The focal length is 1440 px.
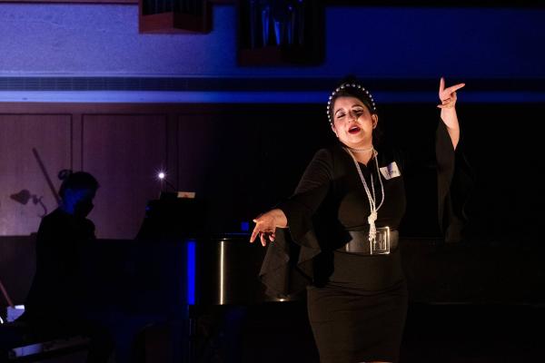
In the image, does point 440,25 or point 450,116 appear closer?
point 450,116

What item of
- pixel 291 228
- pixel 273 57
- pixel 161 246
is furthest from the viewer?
pixel 273 57

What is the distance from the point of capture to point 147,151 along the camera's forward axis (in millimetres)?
14500

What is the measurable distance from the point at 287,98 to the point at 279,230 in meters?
9.12

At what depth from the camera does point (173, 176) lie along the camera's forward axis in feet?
47.7

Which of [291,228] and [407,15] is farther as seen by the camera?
[407,15]

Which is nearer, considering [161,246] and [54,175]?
[161,246]

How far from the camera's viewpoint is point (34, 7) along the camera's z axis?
1435 cm

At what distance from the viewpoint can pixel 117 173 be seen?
14523 millimetres

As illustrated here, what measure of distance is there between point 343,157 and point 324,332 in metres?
0.63

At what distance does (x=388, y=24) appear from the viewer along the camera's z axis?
14.4 meters

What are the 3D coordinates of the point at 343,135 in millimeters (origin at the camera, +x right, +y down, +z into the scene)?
(259, -166, 5234)

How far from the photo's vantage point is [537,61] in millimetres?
14562

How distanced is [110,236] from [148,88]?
1546mm

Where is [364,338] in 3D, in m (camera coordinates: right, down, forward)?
(0.32, 0.55, 5.02)

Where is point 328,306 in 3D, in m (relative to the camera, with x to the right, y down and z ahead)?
(0.20, 0.44, 5.07)

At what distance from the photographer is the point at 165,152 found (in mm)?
14523

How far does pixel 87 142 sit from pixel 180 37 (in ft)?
4.62

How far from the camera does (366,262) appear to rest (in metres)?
5.06

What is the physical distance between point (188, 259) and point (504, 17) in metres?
8.07

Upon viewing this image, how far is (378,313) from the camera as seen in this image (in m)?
5.04

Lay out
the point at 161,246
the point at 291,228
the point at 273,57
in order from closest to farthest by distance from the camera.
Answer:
the point at 291,228, the point at 161,246, the point at 273,57

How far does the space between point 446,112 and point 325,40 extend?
9.09m
